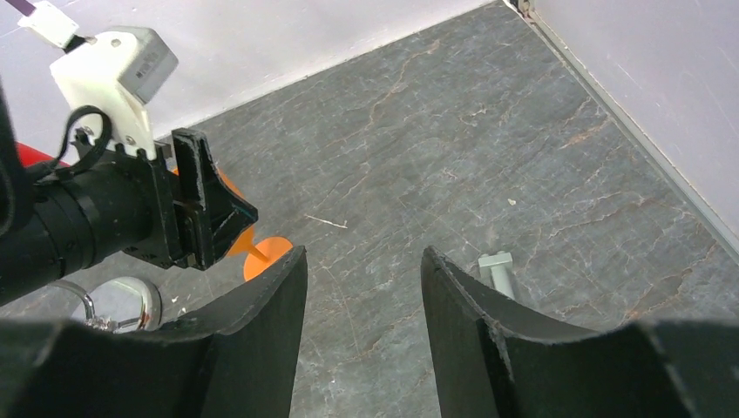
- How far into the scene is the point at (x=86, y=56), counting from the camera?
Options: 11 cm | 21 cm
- 21 cm
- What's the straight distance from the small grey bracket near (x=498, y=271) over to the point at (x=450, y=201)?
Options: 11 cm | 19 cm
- 11 cm
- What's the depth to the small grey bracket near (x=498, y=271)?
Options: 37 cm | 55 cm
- 37 cm
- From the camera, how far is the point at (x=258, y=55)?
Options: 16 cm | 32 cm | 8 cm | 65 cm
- 65 cm
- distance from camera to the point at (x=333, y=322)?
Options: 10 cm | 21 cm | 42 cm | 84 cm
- 42 cm
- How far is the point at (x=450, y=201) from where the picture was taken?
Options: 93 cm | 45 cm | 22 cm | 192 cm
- 45 cm
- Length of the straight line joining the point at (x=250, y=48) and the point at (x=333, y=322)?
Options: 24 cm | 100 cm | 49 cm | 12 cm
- 49 cm
